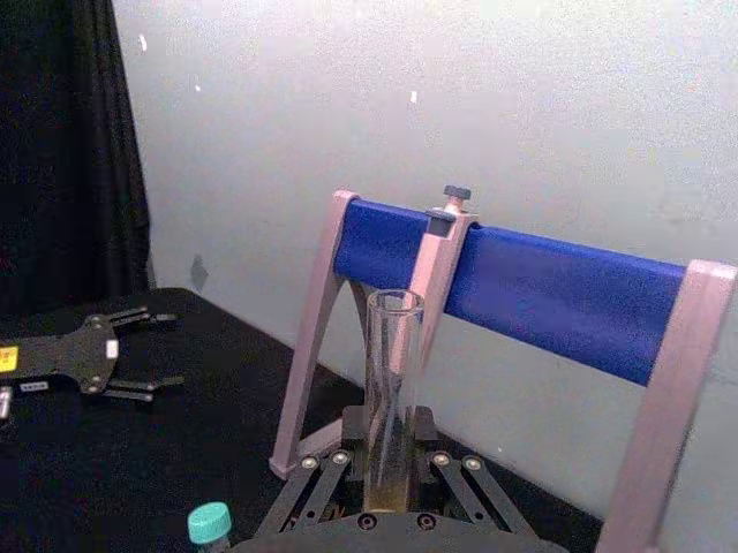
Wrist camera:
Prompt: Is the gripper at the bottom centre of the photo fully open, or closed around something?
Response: Closed around something

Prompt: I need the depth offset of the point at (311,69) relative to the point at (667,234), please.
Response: Depth-wise, the point at (311,69) exceeds the point at (667,234) by 20.9 cm.

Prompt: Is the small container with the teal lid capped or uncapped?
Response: Capped

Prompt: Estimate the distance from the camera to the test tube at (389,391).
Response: The depth at the test tube at (389,391) is 13.4 cm.

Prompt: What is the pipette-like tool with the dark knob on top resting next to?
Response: It is next to the blue panel of the pinkish-framed stand.

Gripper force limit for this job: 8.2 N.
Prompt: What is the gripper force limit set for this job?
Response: 8.2 N

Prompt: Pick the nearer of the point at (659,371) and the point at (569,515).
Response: Comparing how far the point at (659,371) and the point at (569,515) are from the camera, the nearer is the point at (659,371).

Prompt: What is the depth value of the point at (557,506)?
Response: In camera coordinates, the point at (557,506) has a depth of 42.4 cm.

